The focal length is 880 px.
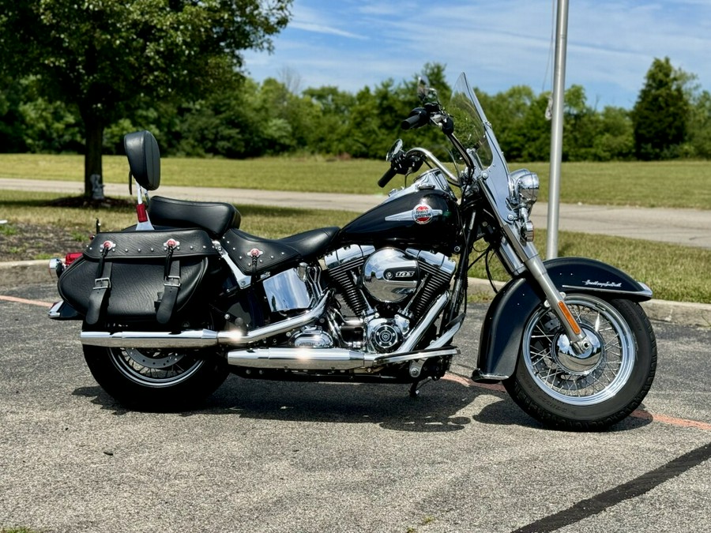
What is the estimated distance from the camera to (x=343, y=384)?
544 cm

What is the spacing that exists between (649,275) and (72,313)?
662cm

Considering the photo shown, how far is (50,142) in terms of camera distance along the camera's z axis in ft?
231

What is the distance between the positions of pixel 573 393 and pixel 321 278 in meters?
1.45

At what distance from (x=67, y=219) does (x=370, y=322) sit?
34.7 ft

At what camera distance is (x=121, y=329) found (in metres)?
4.57

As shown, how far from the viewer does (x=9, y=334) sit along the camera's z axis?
6.53m

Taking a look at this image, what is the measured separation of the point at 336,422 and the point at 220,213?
126 centimetres

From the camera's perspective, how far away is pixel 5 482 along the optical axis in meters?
3.63

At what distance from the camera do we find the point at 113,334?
14.8ft

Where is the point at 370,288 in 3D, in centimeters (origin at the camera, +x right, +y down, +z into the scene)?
(7, 11, 439)

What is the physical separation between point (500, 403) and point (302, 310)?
1.34 m

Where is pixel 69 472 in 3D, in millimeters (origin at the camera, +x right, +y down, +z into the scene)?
(-1225, 884, 3779)

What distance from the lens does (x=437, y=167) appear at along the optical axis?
4512mm

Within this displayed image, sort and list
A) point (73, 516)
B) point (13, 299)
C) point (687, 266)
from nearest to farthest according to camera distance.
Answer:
1. point (73, 516)
2. point (13, 299)
3. point (687, 266)

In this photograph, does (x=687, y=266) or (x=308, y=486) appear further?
(x=687, y=266)

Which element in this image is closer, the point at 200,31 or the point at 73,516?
the point at 73,516

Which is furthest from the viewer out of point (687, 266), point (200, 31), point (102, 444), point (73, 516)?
point (200, 31)

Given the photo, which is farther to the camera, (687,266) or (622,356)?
(687,266)

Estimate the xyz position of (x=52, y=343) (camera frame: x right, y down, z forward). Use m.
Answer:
(-2.15, 0.55, 6.26)

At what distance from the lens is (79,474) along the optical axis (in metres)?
3.75

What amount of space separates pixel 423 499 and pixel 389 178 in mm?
1899

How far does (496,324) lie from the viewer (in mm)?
4469
